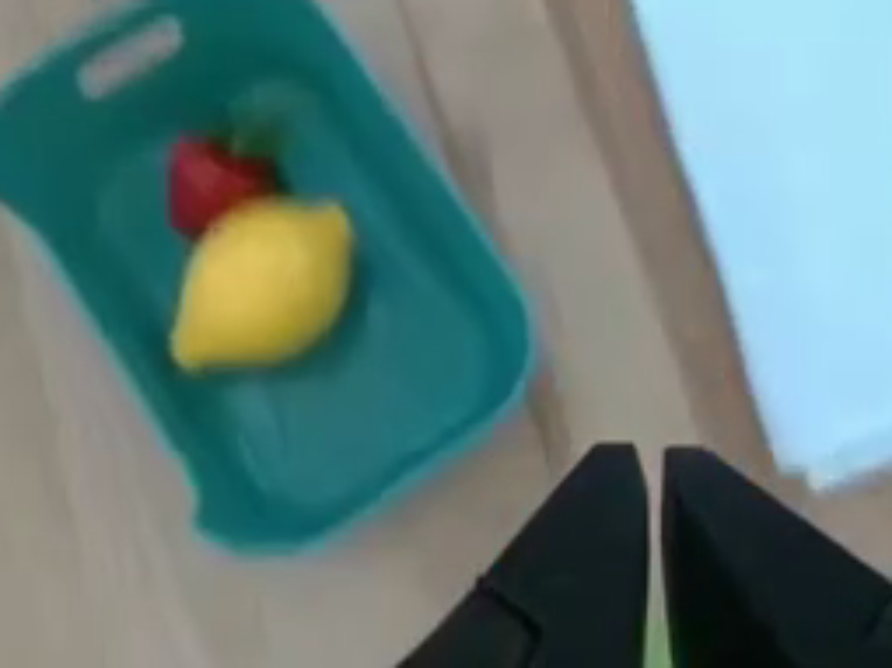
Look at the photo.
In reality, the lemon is 4.5 centimeters wide.
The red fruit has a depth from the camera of 32.9 centimeters.
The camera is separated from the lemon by 31.5 centimeters.
